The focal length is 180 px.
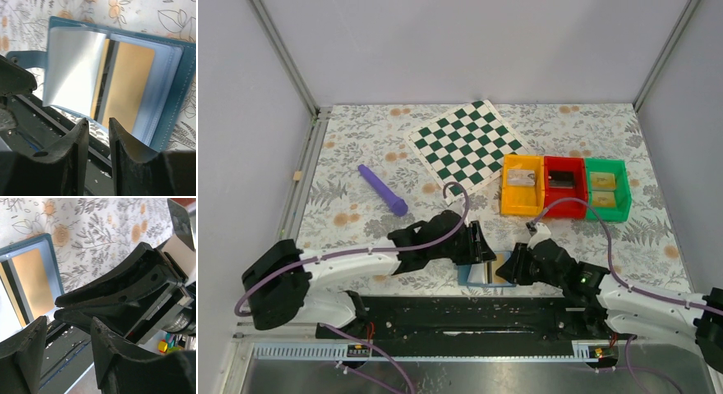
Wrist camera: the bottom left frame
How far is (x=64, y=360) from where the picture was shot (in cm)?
30.6

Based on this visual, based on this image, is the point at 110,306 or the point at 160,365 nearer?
the point at 160,365

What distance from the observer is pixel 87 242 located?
29.0cm

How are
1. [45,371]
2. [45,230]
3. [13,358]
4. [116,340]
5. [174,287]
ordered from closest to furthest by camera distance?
[13,358] → [116,340] → [174,287] → [45,230] → [45,371]

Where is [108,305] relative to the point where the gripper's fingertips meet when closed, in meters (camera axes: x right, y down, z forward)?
(0.036, -0.011, 0.034)

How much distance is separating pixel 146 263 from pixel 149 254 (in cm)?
1.0

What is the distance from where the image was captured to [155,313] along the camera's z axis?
0.185 metres

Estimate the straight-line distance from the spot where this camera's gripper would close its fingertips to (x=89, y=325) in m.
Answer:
0.061

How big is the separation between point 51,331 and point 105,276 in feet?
0.439

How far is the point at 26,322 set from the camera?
212 mm

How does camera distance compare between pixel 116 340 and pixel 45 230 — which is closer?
pixel 116 340

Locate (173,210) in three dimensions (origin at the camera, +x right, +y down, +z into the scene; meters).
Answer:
(0.065, -0.075, 0.165)

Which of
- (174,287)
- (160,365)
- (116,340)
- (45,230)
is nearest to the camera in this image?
(160,365)

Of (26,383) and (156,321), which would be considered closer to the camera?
(26,383)

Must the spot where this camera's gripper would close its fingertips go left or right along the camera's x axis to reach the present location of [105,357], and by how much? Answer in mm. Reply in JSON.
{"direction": "right", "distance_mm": 29}

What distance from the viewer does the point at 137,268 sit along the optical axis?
0.196 m

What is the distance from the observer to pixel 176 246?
18.5 cm

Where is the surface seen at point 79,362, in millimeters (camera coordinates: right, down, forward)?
(-37, 128, 336)

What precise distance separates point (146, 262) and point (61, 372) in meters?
0.232

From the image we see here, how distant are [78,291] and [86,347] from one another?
0.177 meters

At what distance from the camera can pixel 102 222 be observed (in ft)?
1.013

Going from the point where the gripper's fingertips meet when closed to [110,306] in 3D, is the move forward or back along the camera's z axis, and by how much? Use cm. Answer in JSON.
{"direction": "forward", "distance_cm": 3.8}

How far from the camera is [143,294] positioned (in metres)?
0.164

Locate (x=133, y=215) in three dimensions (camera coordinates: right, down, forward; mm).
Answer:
(73, -170, 384)

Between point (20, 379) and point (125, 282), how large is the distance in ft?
0.528

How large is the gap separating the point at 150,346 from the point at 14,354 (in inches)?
26.26

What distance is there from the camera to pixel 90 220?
11.19 inches
